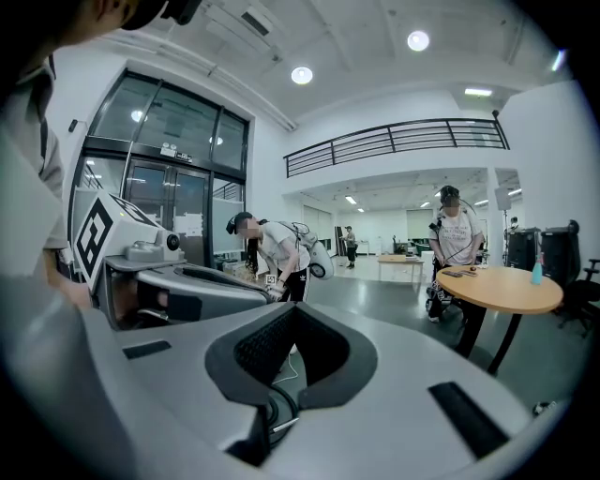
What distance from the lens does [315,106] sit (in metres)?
3.489

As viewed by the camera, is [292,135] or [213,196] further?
[292,135]

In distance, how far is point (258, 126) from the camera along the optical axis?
11.433 ft

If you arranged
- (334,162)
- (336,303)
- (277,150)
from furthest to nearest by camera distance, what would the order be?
(277,150) → (334,162) → (336,303)

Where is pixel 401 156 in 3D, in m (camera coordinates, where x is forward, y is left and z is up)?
(2.460, -2.308, 1.715)

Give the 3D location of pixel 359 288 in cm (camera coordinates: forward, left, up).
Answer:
(260.5, -126.2, -107.8)

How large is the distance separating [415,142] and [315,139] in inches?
106.01

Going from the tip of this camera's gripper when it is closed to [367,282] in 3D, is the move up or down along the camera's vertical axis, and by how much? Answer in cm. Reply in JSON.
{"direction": "down", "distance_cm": 102.5}

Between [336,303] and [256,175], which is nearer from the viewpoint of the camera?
[336,303]

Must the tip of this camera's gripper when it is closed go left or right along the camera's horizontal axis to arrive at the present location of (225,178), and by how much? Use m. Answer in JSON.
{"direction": "left", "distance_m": 1.715}

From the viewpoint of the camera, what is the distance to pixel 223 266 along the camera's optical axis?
282.9 centimetres

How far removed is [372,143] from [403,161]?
902mm

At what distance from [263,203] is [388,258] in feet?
11.212

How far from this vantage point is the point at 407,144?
2.437 metres

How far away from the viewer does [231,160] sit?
333.2cm

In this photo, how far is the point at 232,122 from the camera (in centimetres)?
322.9

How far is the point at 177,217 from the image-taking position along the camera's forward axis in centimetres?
222.4

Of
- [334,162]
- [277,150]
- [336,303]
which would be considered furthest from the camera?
[277,150]

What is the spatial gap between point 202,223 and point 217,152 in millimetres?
1809

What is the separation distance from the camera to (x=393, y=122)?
8.300 feet

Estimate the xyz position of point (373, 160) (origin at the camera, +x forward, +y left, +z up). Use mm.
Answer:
(2820, -1774, 1690)

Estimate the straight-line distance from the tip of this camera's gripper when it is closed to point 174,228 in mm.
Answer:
3057

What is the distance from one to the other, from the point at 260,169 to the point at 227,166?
0.885 m

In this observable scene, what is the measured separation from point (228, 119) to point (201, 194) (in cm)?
241.8

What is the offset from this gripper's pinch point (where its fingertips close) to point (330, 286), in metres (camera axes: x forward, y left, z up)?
(2.763, -0.731, -1.051)

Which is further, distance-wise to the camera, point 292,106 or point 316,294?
point 292,106

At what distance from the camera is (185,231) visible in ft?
7.712
